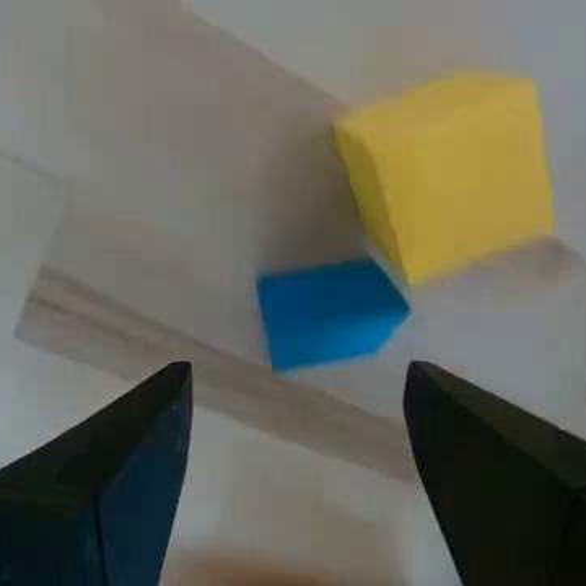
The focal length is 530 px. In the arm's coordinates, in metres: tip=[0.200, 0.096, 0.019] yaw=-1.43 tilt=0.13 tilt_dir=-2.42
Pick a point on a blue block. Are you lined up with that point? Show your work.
Blue block: pixel (334, 308)
Where the gripper would land: (285, 334)
Offset right in the picture ≈ 0.013 m
Offset up in the picture ≈ 0.004 m
Picture right, in the arm's axes = (cos(yaw), sin(yaw)) = (cos(-1.43), sin(-1.43)) = (0.140, -0.990)
Picture up, in the arm's axes = (-sin(yaw), cos(yaw)) = (0.990, 0.140)
Move = offset right · picture right + offset up · picture up = 0.013 · (0.140, -0.990) + 0.004 · (0.990, 0.140) = (0.006, -0.012) m
New position = tip + move = (0.200, 0.096) + (0.006, -0.012) = (0.206, 0.084) m
Distance to move = √(0.006² + (-0.012)²) = 0.013 m
Lined up (within 0.02 m)? 0.013 < 0.02, so yes
